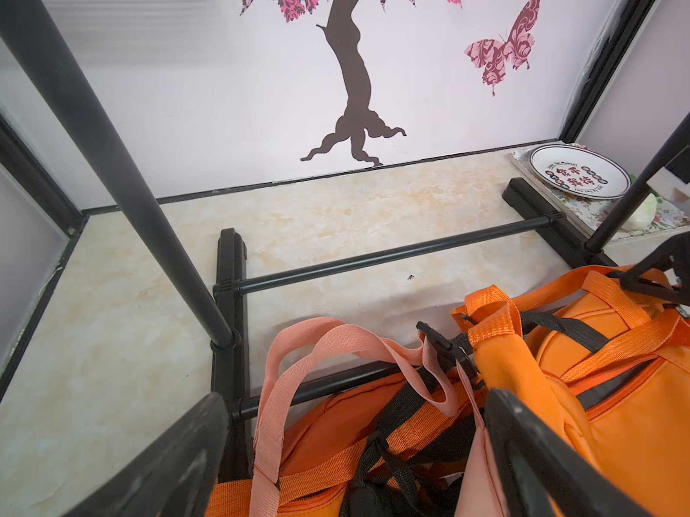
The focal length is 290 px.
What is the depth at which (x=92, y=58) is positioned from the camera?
0.435m

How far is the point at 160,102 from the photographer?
0.497 meters

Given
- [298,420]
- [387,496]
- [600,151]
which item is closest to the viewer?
[387,496]

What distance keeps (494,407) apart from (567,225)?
526 millimetres

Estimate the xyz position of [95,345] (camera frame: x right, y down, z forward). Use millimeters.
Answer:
(-326, 106, 392)

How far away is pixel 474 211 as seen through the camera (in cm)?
56.4

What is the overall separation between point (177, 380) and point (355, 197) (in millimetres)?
411

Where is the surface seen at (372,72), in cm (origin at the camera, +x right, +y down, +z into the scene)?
(5.6, -35.0, 56.6)

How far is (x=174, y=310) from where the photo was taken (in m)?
0.424

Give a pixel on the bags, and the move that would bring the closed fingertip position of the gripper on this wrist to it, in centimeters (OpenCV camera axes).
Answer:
(607, 403), offset (25.8, 8.8, 18.8)

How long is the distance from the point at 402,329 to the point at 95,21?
0.598m

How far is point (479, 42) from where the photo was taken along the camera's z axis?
23.03 inches

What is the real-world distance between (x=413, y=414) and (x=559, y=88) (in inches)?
33.92

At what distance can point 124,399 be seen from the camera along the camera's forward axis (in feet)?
1.148

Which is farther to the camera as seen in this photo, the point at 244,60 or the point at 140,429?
the point at 244,60

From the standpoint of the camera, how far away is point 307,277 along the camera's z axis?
45.0 cm

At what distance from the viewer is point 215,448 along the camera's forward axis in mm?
93

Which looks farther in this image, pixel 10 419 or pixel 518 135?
pixel 518 135
